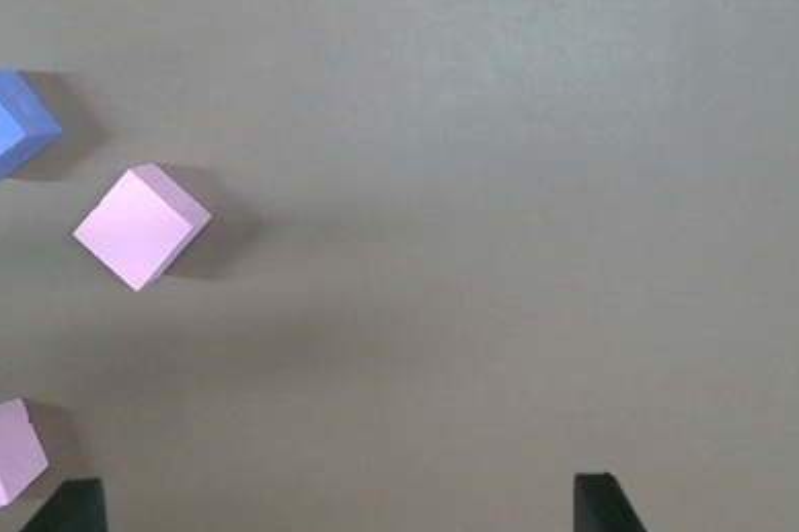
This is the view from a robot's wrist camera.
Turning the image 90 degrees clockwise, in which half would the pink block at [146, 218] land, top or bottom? top
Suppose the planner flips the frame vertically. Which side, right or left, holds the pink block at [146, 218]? left
